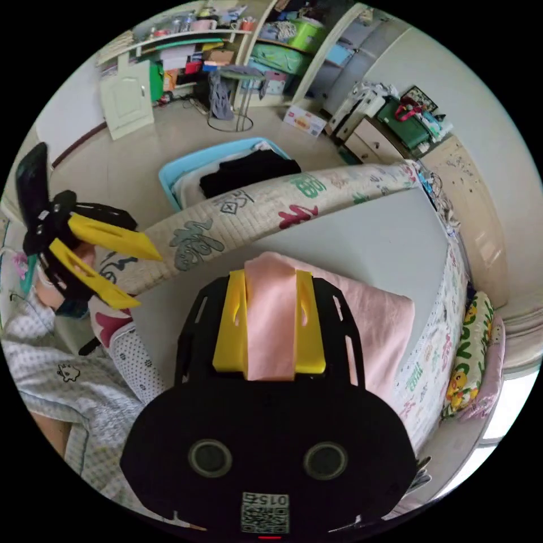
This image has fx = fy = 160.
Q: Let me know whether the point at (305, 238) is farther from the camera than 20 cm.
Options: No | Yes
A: Yes
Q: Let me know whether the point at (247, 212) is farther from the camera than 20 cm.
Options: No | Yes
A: Yes
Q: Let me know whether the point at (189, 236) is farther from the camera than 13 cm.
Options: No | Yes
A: Yes
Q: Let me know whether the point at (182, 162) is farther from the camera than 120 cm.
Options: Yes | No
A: No
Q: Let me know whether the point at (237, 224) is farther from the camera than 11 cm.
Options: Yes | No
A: Yes
